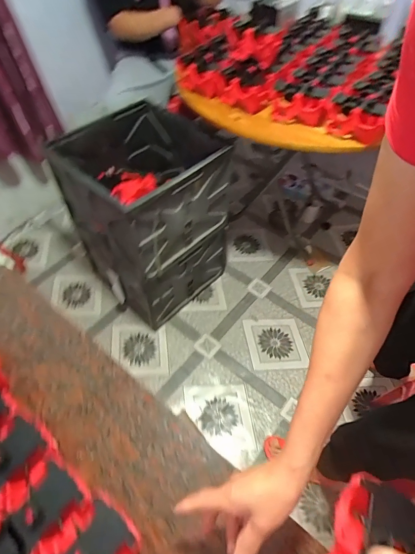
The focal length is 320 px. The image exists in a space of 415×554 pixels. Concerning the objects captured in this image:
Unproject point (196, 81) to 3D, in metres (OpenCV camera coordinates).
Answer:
(-0.035, -0.595, 0.986)

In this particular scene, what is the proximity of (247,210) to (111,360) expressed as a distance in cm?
119.4

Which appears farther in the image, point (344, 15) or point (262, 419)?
point (344, 15)

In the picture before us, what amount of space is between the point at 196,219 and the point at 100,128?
0.436m

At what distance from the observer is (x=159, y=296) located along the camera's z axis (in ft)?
3.961

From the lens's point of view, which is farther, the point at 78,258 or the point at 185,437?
the point at 78,258

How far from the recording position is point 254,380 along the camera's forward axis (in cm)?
120.3

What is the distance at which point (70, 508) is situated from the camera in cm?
40.6

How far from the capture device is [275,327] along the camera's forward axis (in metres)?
1.334

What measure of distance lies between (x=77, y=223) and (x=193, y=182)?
573 millimetres

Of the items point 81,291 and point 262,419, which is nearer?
point 262,419

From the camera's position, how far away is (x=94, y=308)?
1404 mm

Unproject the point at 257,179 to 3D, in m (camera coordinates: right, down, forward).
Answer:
(0.285, -0.553, 1.827)

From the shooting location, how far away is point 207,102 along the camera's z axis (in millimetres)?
1025

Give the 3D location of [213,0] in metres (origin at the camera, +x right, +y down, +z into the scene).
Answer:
(0.024, -1.060, 1.239)

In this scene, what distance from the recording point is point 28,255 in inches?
62.22

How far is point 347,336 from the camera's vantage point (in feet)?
1.092

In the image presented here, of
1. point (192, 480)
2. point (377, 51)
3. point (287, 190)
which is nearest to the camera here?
point (192, 480)

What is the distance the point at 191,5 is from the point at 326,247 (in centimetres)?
112.8

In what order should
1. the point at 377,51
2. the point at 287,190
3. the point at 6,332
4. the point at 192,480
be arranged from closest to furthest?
1. the point at 192,480
2. the point at 6,332
3. the point at 377,51
4. the point at 287,190

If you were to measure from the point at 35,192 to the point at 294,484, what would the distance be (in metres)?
1.699

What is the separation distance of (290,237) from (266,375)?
0.718 m

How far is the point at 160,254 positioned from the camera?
40.94 inches
